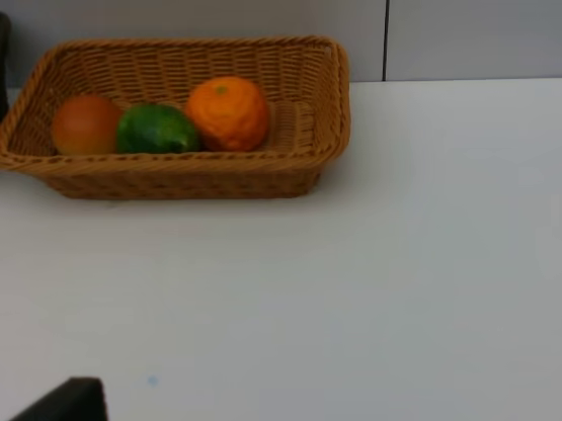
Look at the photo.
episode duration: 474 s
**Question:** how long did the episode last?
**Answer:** 474 s

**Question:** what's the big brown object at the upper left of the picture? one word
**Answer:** Basket

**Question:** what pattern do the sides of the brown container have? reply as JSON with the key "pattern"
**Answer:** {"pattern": "woven"}

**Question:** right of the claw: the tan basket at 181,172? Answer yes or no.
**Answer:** no

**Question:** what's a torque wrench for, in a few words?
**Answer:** tightening bolts to a set torque

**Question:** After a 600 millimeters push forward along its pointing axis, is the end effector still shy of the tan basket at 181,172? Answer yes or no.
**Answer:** no

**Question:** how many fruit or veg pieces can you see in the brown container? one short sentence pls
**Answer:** There are three pieces in it.

